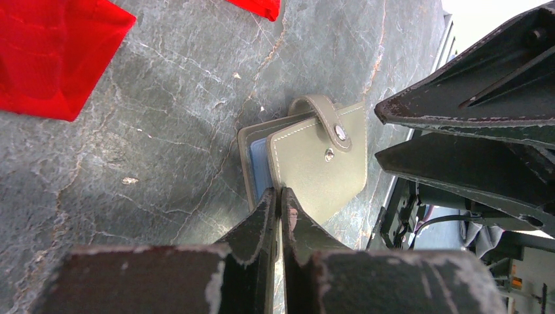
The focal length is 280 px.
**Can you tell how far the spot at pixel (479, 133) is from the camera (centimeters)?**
approximately 11.7 centimeters

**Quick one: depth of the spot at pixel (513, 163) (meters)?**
approximately 0.150 meters

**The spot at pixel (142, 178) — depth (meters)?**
approximately 0.115 meters

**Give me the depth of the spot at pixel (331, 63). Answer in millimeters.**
approximately 211 millimeters

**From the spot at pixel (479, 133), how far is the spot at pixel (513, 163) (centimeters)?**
approximately 5.4 centimeters

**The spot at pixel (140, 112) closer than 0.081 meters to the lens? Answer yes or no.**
no

